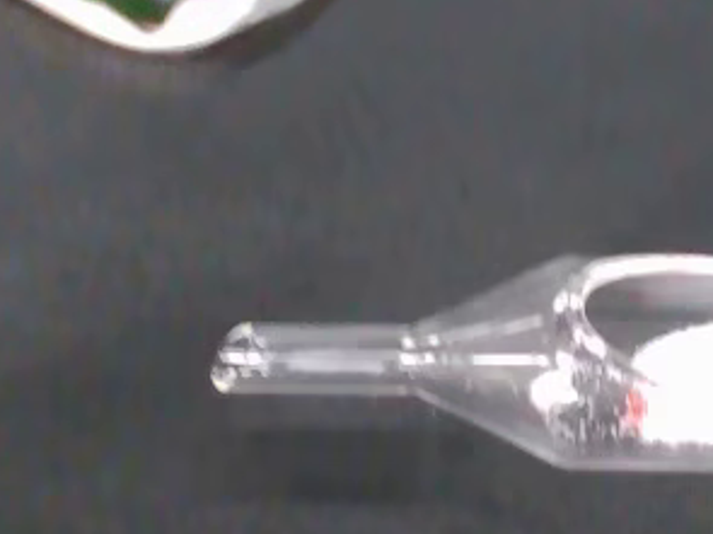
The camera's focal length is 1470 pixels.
How far into the scene is the weighing funnel seen at (595, 361), counting from the camera? ~24.4 centimetres
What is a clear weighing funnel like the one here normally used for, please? It is normally used for weighing out a substance and pouring it neatly into another container.
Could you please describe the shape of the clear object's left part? It is a narrow, straight tube that widens out towards the right.
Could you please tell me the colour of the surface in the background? Dark grey
